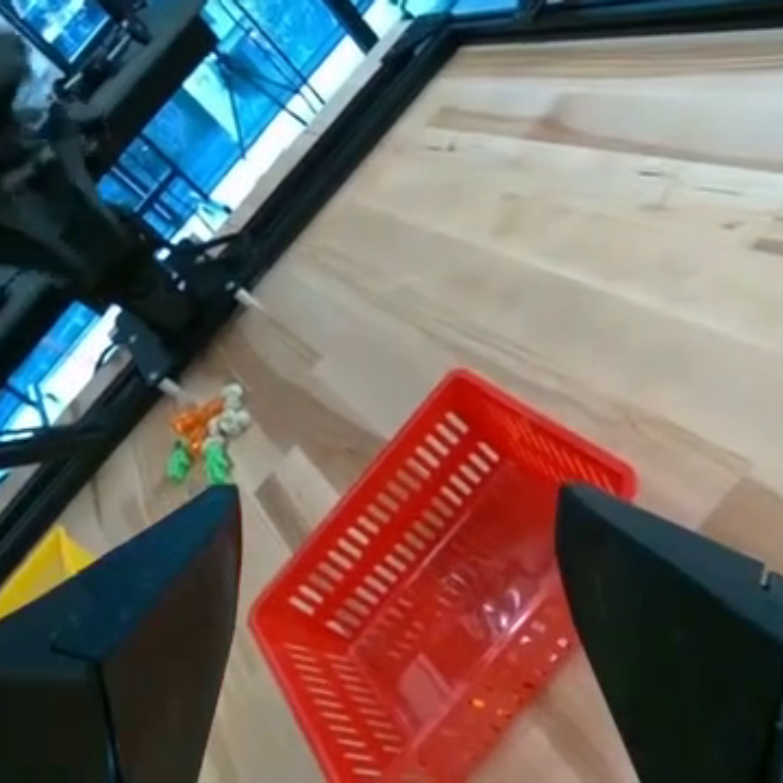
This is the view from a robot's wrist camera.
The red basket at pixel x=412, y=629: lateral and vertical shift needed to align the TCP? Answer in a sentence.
The alignment correction needed for the red basket in the gripper's frame is 2.2 centimetres to the right and 16.3 centimetres down.
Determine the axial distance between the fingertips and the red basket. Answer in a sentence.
For the fingertips to be even with the red basket, the arm must advance 17.1 centimetres.
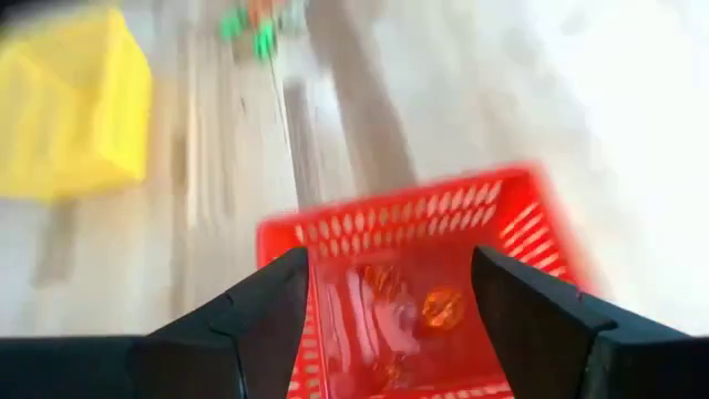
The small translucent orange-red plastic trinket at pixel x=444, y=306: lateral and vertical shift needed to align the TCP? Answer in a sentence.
The alignment correction needed for the small translucent orange-red plastic trinket at pixel x=444, y=306 in the gripper's frame is 4.0 centimetres to the right and 8.3 centimetres down.
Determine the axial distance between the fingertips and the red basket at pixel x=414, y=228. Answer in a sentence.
For the fingertips to be even with the red basket, the arm must advance 10.8 centimetres.
